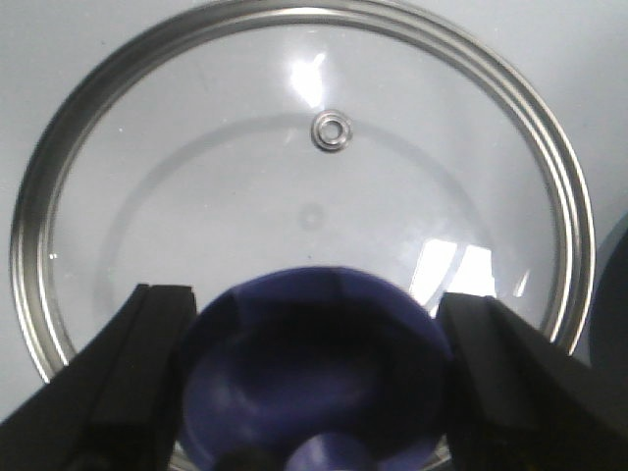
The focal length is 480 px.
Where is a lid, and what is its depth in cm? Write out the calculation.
Pixel: (321, 169)
Edges: (20, 196), (577, 165)
Size in the image = √((577 − 20)² + (196 − 165)²) = 558 px
Physical size ≈ 20.9 cm
Depth = focal length × physical size ÷ size in the image = 480 × 20.9 ÷ 558 = 18.0 cm
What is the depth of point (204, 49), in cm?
17.4
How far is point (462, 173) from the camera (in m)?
0.189
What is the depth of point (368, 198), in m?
0.191
